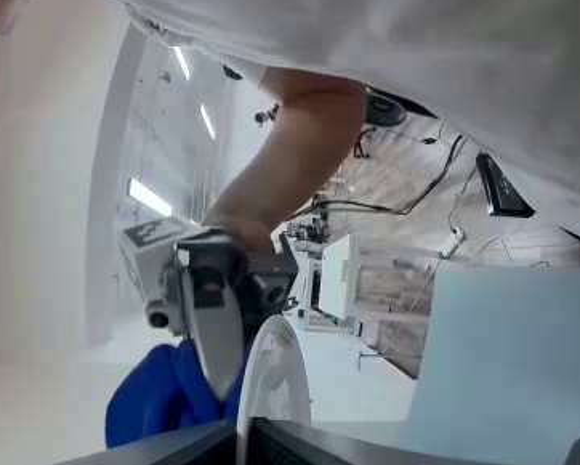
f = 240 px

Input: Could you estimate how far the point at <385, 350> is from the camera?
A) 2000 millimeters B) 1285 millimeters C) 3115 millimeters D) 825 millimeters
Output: A) 2000 millimeters
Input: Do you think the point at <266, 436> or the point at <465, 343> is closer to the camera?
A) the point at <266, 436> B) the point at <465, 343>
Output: A) the point at <266, 436>
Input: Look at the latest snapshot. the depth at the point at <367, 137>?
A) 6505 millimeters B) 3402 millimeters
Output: B) 3402 millimeters
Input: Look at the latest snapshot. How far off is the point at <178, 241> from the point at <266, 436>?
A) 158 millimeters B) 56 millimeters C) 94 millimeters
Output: A) 158 millimeters
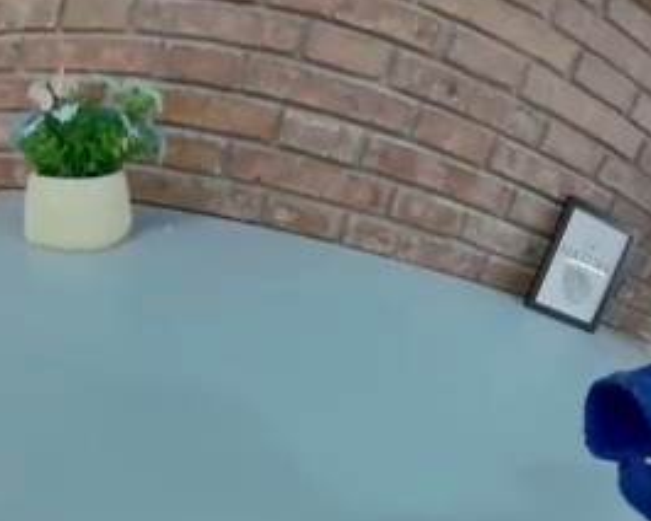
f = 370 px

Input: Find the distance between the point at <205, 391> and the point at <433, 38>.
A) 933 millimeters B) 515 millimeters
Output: B) 515 millimeters
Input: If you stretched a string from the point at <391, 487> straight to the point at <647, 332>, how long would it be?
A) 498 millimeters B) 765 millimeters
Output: B) 765 millimeters
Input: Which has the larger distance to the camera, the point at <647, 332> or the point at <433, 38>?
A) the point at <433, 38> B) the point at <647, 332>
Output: B) the point at <647, 332>
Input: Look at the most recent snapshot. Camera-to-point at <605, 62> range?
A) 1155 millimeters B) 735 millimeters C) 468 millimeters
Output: C) 468 millimeters
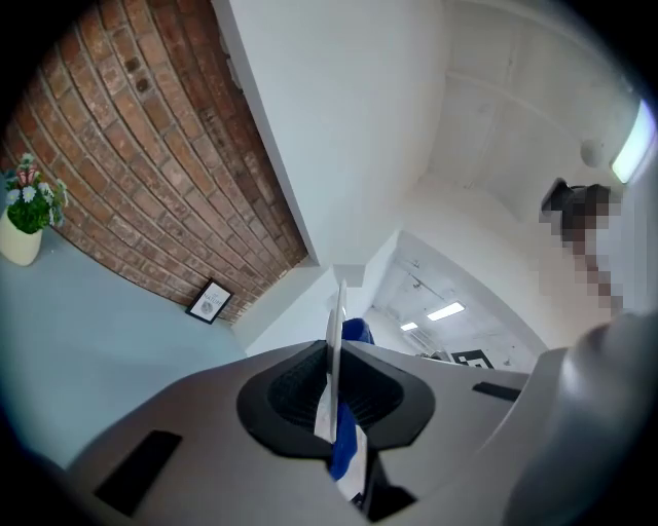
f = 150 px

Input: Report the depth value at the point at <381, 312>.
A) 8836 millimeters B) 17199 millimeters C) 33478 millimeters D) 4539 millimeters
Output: D) 4539 millimeters
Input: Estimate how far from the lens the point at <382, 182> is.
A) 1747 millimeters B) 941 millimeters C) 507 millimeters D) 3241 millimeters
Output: B) 941 millimeters
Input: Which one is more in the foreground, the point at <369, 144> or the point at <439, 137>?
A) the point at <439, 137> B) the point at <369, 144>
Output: B) the point at <369, 144>
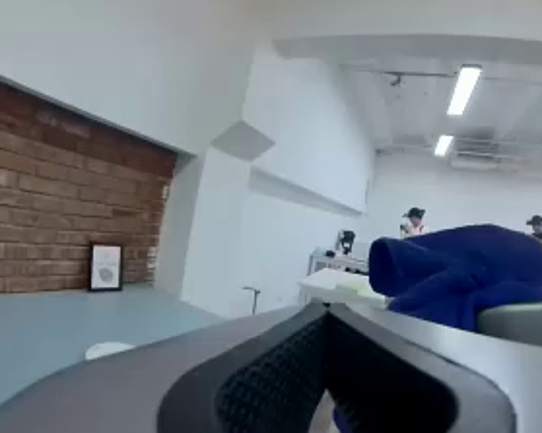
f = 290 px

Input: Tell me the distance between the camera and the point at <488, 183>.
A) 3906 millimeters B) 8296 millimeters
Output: A) 3906 millimeters
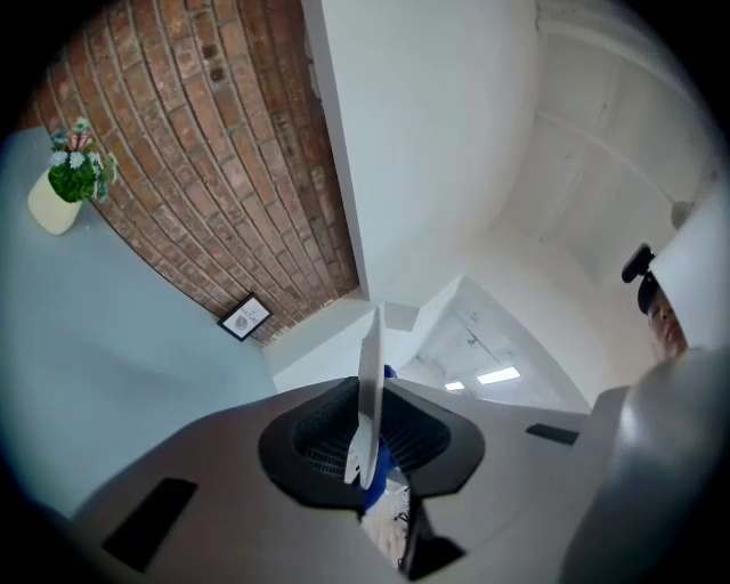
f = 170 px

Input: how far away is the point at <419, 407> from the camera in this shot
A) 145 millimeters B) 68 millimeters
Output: B) 68 millimeters
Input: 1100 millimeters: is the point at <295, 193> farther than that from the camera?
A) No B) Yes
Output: A) No
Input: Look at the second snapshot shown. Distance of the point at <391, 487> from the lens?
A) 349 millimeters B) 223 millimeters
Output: B) 223 millimeters
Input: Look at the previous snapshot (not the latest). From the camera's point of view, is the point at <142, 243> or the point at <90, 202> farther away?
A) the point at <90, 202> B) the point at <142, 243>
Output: B) the point at <142, 243>
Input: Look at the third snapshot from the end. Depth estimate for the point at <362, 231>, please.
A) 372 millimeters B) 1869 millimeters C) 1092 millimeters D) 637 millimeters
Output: C) 1092 millimeters
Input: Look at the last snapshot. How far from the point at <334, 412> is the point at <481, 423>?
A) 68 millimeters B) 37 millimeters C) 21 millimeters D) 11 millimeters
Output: A) 68 millimeters
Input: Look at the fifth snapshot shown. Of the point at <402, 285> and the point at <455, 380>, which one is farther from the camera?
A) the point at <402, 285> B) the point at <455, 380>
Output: B) the point at <455, 380>
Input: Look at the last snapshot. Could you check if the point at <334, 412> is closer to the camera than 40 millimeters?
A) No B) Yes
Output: A) No
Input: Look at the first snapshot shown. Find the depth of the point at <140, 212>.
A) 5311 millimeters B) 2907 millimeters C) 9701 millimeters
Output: B) 2907 millimeters
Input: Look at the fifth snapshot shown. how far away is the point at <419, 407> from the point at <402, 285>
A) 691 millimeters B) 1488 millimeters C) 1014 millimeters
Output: C) 1014 millimeters
